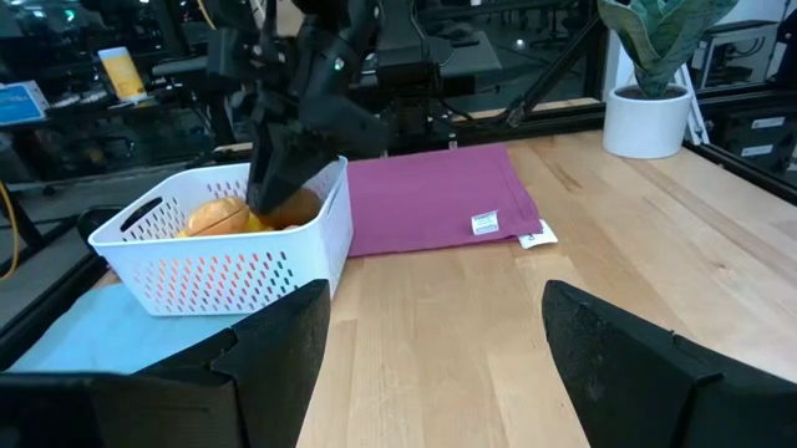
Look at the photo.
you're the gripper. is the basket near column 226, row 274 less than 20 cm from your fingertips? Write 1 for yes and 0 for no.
0
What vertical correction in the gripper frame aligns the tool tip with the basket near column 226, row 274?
8.5 cm down
